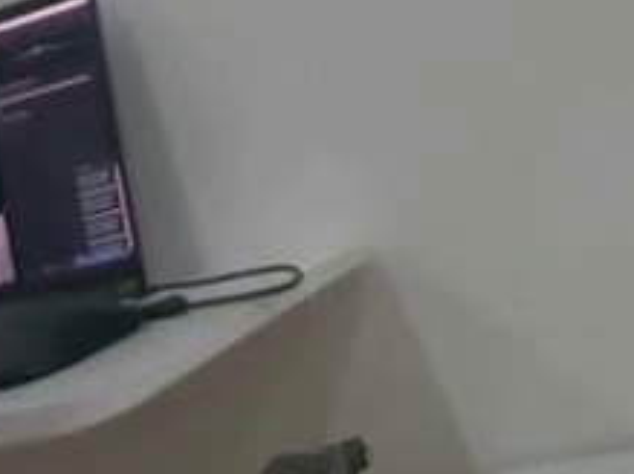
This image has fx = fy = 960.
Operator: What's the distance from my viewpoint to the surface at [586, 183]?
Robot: 68.7cm
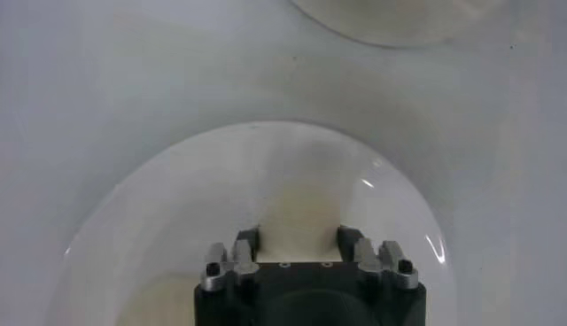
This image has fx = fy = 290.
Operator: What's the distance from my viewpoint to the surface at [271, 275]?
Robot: 15.1cm
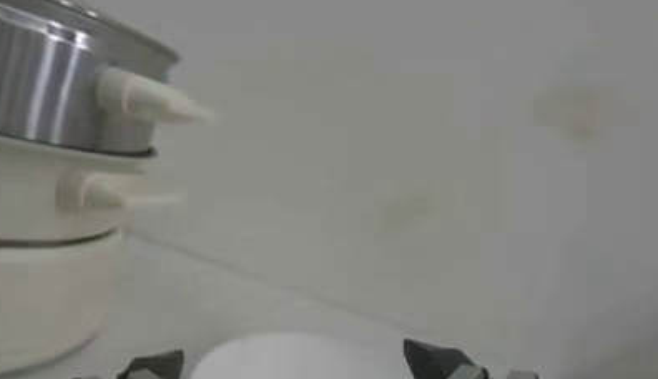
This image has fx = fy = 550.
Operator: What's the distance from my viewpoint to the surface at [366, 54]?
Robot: 68.3cm
